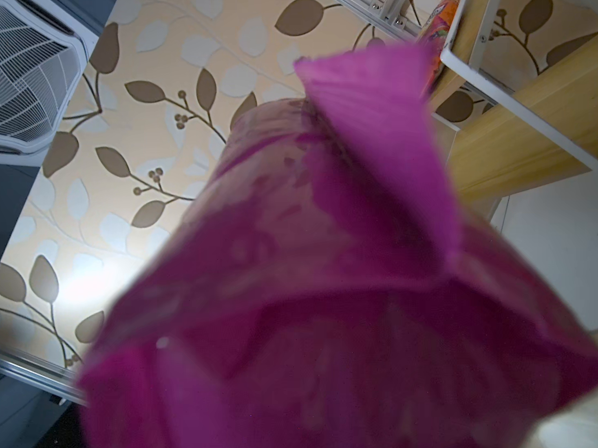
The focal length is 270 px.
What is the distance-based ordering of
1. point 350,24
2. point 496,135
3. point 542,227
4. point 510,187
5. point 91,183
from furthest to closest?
1. point 91,183
2. point 350,24
3. point 542,227
4. point 496,135
5. point 510,187

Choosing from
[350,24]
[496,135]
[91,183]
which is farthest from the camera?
[91,183]

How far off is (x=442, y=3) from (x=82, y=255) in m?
0.822

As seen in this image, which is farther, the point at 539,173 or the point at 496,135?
the point at 496,135

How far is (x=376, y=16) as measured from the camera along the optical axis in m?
0.587

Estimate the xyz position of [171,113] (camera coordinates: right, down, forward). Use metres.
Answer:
(-0.284, -0.235, 0.635)

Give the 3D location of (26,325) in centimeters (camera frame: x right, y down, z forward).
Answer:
(-61.3, 21.3, 69.4)

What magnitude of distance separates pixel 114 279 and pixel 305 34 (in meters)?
0.690

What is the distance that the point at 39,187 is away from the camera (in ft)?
2.163

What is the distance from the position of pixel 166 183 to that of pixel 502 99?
2.116 ft

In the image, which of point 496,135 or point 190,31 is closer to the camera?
point 496,135

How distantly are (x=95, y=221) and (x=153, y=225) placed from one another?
12.6cm

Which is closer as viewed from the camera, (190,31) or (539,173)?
(539,173)

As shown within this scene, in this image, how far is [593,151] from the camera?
26.1 centimetres

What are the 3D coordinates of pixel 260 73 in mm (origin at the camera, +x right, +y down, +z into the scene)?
(-84, -324, 624)

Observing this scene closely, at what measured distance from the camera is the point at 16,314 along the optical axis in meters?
0.692

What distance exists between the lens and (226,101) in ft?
2.071

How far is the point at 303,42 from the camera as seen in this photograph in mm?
616

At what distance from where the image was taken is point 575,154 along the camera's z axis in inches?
9.92

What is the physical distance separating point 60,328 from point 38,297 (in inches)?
3.18

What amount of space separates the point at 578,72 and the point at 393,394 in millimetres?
490

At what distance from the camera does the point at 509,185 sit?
14.21 inches

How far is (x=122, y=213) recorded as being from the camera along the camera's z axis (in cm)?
66.4
